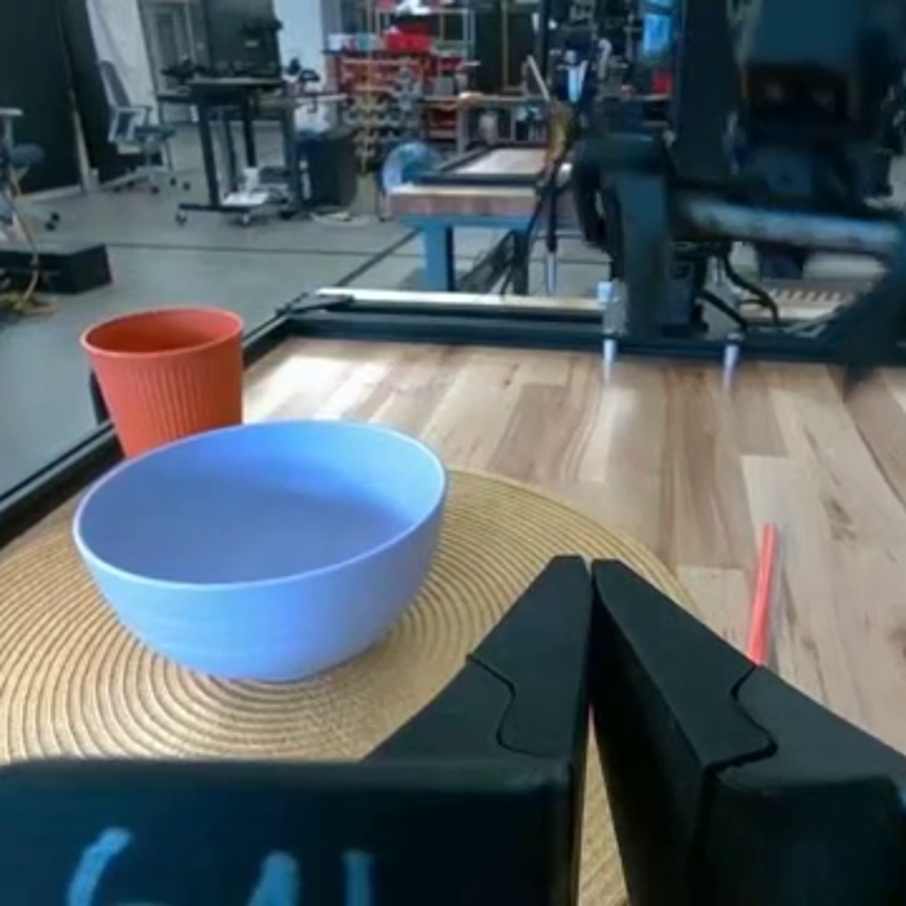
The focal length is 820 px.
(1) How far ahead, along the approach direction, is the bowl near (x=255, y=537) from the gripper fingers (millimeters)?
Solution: 262 mm
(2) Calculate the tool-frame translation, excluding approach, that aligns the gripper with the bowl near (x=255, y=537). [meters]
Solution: 0.143 m to the left, 0.115 m down
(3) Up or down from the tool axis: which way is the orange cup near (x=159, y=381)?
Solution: down
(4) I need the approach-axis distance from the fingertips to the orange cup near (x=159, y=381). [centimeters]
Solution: 30.5 cm
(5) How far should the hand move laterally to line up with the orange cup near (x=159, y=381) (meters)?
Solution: 0.198 m to the left
